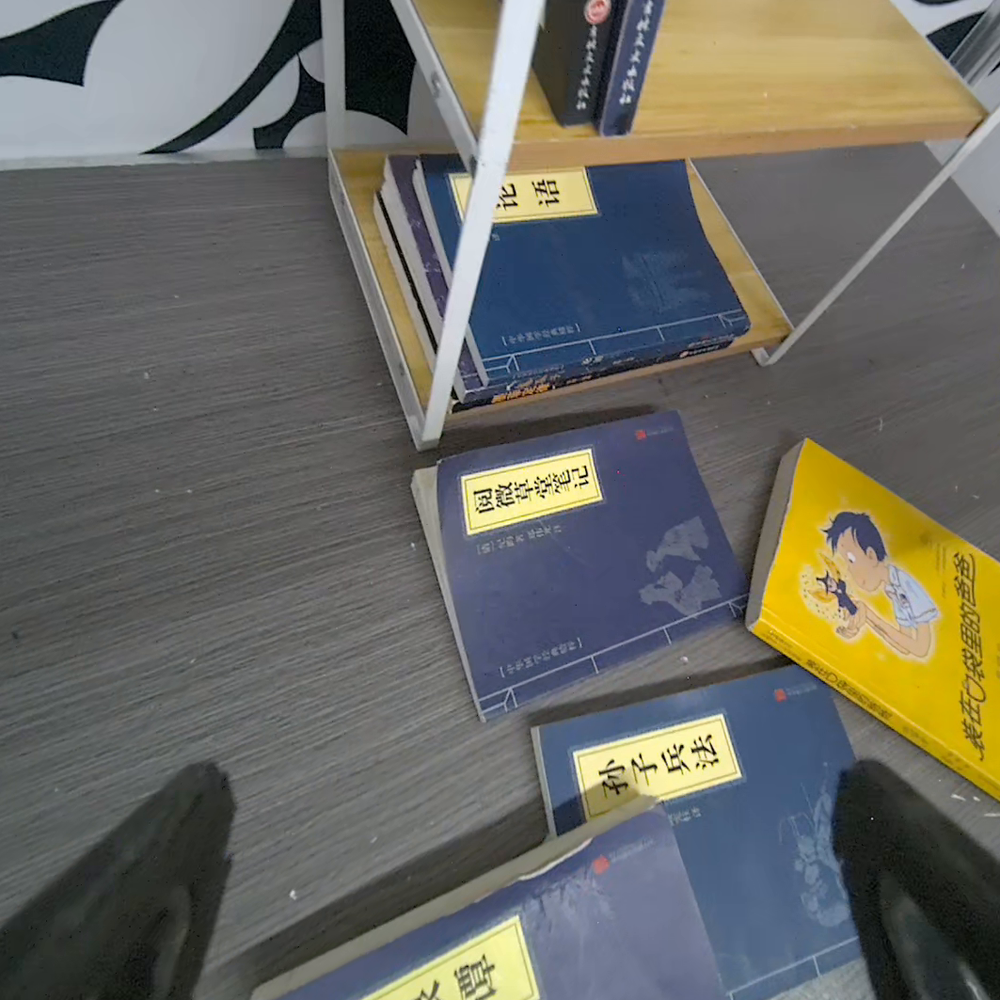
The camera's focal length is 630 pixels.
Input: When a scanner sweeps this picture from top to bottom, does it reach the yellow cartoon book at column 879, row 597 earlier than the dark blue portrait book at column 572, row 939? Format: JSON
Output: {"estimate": "yes"}
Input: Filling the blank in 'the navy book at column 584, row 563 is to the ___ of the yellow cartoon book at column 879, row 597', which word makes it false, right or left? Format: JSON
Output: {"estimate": "right"}
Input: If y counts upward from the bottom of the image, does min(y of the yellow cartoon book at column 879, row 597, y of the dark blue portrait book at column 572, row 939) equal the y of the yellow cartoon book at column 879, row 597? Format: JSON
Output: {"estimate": "no"}
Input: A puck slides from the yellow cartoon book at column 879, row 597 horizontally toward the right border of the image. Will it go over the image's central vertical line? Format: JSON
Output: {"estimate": "no"}
